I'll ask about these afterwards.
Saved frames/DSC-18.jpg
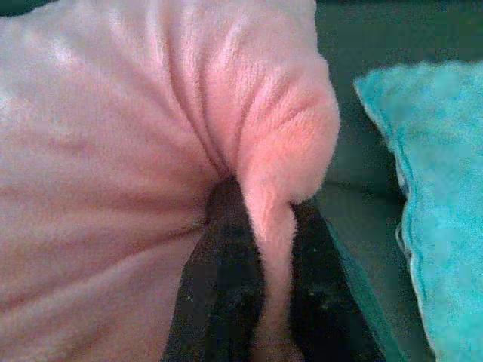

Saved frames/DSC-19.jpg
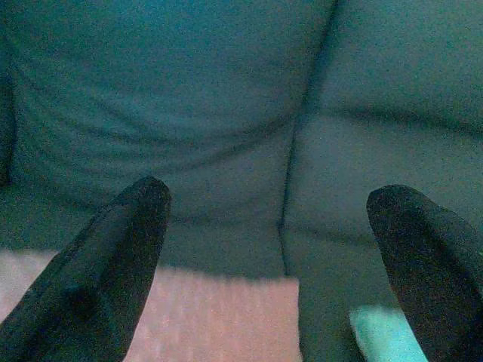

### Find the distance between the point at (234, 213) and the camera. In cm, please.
54.4 cm

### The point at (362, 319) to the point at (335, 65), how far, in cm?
39.0 cm

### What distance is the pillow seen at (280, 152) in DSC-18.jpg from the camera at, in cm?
7.0 cm

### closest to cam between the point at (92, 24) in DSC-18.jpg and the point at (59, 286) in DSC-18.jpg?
the point at (59, 286) in DSC-18.jpg

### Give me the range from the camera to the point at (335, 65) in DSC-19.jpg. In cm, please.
50.8 cm

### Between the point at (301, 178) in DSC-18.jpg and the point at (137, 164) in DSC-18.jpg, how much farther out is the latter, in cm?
2.0 cm

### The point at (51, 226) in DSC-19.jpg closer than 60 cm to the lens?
yes

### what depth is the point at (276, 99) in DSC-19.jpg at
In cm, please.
50.4 cm

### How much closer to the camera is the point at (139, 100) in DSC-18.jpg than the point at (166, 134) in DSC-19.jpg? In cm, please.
37.9 cm

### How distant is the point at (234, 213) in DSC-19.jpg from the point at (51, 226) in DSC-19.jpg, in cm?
28.7 cm

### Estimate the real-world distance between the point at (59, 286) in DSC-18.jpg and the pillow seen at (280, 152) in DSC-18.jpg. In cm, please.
6.4 cm

